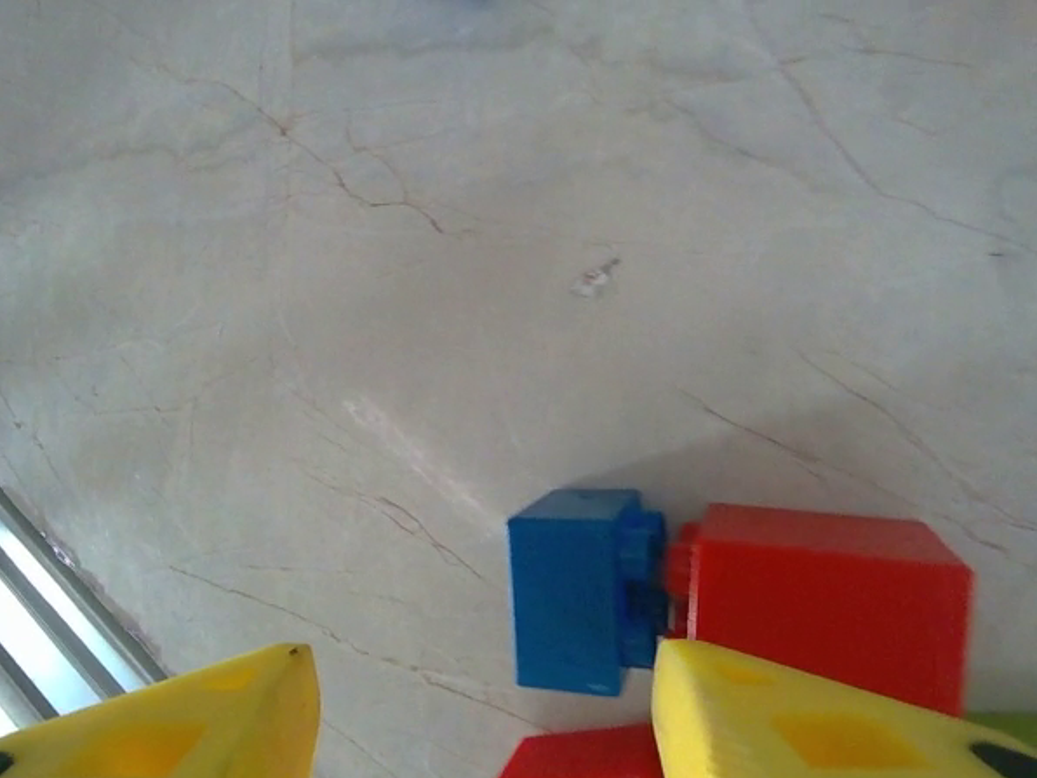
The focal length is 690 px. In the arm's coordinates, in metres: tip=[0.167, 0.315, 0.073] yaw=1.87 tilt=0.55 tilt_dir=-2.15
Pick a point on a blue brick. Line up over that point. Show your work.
Blue brick: pixel (587, 547)
Where the gripper would land: (546, 609)
Error right in the picture ≈ 0.008 m
Error up in the picture ≈ 0.011 m
Picture right, in the arm's axes = (cos(yaw), sin(yaw)) = (cos(1.87), sin(1.87)) = (-0.295, 0.956)
Picture up, in the arm's axes = (-sin(yaw), cos(yaw)) = (-0.956, -0.295)
Move = error right × picture right + error up × picture up = 0.008 × (-0.295, 0.956) + 0.011 × (-0.956, -0.295) = (-0.013, 0.004) m
Target = tip + move = (0.167, 0.315) + (-0.013, 0.004) = (0.154, 0.319) m
Distance to move = √((-0.013)² + 0.004²) = 0.014 m
Lined up already (within 0.02 m)? 0.014 < 0.02, so yes
